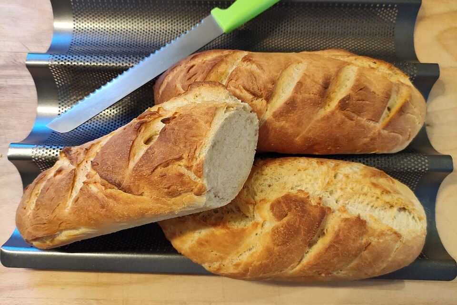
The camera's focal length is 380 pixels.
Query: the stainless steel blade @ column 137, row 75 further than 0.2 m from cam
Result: Yes
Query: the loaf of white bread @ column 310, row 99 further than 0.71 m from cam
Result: No
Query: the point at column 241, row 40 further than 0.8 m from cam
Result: No
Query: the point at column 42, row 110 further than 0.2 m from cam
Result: Yes
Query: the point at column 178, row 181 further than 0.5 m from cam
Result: No
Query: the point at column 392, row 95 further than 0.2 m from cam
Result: Yes
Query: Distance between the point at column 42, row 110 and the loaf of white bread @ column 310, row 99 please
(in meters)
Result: Close to 0.263 m.
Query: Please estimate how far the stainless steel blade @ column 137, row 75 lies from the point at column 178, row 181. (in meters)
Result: ~0.130 m
